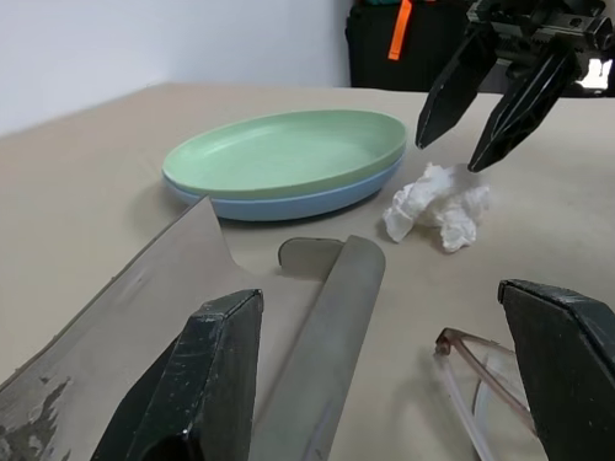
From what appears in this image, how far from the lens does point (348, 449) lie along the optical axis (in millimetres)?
167

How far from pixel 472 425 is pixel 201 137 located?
34.5cm

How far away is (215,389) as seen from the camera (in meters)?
0.068

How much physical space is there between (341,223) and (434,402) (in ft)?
0.500

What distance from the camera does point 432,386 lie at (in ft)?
0.616

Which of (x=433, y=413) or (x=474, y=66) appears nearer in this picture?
(x=433, y=413)

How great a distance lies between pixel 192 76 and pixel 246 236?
23.75 inches

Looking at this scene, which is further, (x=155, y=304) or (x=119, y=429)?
(x=155, y=304)

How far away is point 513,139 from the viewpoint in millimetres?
237

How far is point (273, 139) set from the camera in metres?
0.453

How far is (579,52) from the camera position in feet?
0.764

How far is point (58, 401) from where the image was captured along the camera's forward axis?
0.159 m

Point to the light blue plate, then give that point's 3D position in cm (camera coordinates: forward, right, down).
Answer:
[298, 204], at (30.6, -0.5, -1.6)

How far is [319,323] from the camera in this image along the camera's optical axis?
0.188 meters

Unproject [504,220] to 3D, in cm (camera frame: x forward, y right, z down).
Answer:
(29.7, 12.3, -0.6)

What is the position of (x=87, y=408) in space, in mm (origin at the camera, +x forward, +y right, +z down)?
(170, -77, 63)

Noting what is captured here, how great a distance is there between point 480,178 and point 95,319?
21.4 cm
